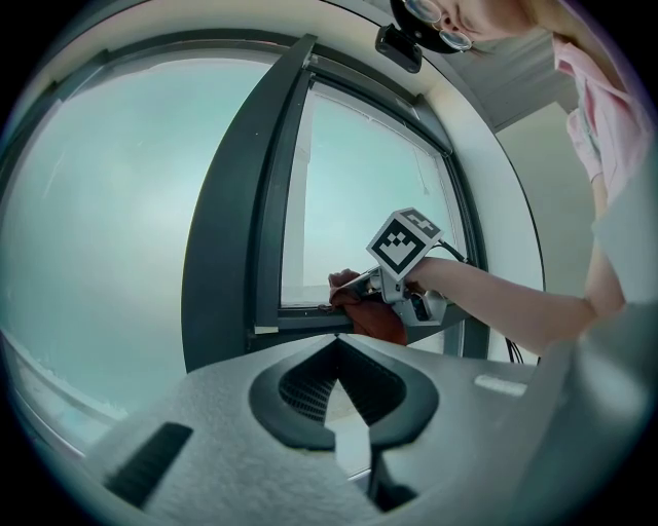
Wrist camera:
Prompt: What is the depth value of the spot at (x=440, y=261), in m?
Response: 0.186 m

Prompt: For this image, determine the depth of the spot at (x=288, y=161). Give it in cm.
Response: 24.9 cm

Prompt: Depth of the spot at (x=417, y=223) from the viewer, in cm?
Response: 17.8 cm

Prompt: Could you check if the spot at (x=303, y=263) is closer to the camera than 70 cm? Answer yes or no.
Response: yes

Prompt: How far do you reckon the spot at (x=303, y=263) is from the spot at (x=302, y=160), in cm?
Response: 26.6 cm

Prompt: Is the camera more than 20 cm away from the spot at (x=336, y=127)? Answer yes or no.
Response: yes

